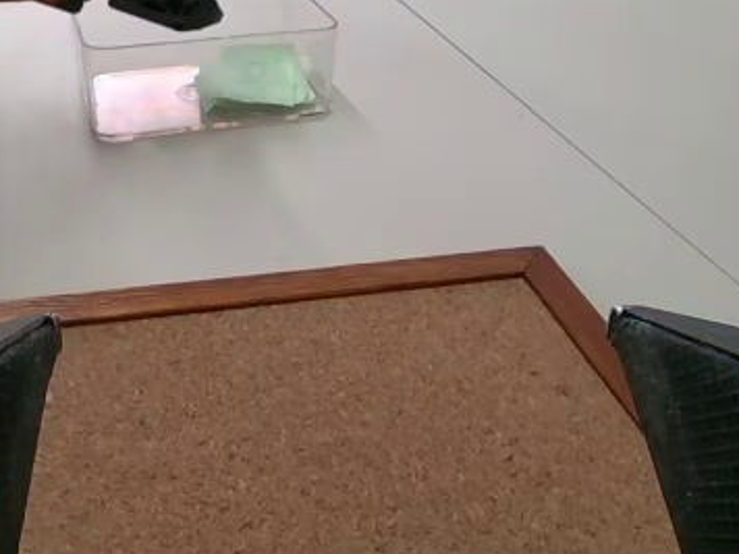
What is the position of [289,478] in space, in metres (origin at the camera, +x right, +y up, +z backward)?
(-0.026, -0.063, -0.259)

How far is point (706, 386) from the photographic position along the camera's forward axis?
0.285 ft

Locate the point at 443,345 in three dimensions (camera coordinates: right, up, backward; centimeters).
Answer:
(2.7, -2.6, -32.2)

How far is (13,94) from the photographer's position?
1.653 feet

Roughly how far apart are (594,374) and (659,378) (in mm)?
227

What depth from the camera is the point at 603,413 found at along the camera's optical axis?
29.9cm

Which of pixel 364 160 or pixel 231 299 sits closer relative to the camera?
pixel 231 299

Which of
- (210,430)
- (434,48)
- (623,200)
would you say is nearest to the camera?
(210,430)

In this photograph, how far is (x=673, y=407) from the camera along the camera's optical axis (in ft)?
0.308

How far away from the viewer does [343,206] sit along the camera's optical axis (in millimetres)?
418

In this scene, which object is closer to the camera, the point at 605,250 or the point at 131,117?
the point at 605,250

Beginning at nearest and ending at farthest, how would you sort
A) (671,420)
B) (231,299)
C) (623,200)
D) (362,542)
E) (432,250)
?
1. (671,420)
2. (362,542)
3. (231,299)
4. (432,250)
5. (623,200)

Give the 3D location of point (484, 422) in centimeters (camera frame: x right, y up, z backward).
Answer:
(3.8, -4.9, -28.9)

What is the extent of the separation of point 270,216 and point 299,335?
100mm

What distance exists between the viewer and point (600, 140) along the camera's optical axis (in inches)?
19.92

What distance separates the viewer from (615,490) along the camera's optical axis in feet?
0.888

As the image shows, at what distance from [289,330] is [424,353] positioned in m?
0.052

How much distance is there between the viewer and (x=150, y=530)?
237 millimetres

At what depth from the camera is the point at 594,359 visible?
322 millimetres

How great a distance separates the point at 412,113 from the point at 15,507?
1.525 feet

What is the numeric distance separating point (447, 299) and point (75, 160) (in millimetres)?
224

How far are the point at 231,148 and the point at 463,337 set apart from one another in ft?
0.664

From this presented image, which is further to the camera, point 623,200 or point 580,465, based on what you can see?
point 623,200
